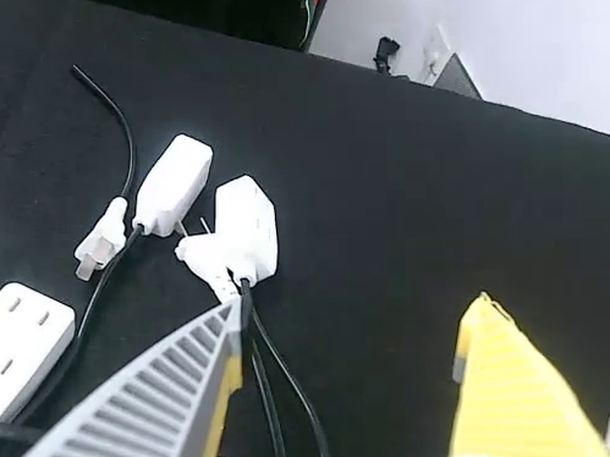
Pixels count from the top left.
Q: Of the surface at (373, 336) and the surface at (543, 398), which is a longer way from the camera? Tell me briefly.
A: Probably the surface at (373, 336).
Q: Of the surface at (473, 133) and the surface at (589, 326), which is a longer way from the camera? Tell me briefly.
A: Probably the surface at (473, 133).
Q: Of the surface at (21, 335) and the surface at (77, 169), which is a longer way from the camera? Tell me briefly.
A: Probably the surface at (77, 169).
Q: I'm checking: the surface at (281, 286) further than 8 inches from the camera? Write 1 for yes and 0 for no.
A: 1
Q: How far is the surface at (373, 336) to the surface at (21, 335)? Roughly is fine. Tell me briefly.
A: Close to 6 inches.
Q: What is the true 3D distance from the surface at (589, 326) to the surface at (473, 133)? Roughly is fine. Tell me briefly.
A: Straight line: 7 inches.
